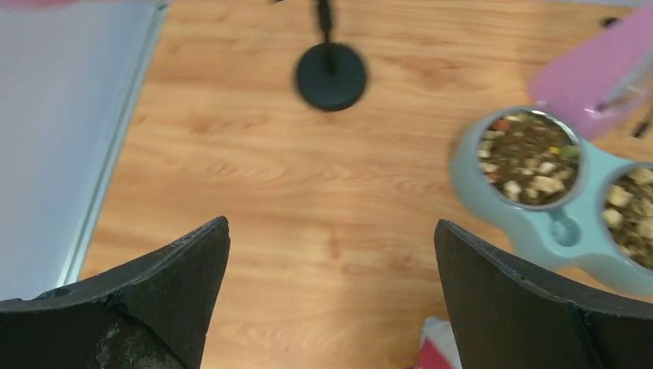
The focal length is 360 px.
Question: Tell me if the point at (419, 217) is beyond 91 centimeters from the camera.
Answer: No

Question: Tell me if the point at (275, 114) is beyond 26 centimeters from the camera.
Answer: Yes

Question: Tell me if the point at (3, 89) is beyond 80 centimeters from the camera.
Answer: No

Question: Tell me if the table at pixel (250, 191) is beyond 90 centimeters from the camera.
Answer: No

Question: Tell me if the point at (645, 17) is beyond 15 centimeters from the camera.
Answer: Yes

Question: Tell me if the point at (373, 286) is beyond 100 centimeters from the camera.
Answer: No

